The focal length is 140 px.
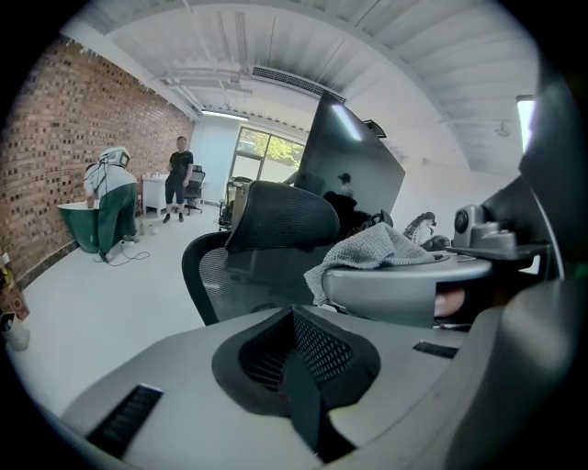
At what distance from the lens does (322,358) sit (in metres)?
0.06

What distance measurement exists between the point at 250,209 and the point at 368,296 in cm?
26.2

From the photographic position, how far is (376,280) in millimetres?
101

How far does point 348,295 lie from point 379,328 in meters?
0.05

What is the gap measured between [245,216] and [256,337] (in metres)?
0.25

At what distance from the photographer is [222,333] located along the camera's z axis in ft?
0.20

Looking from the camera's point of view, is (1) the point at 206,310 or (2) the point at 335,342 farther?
(1) the point at 206,310

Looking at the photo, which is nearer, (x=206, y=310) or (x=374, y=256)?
(x=374, y=256)

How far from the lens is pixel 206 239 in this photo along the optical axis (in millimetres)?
258

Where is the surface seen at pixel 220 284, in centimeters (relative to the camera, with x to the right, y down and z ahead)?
(-16.4, 11.6, 28.3)

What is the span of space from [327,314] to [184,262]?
0.929ft

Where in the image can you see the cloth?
[380, 247]

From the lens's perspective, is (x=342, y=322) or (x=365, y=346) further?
(x=342, y=322)

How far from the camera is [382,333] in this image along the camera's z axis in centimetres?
5.7

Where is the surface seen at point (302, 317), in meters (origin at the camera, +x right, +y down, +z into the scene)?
(0.006, 0.055, 0.082)

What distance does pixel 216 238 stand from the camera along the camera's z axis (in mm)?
270

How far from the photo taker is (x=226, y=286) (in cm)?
29.0

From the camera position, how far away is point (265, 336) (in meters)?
0.07
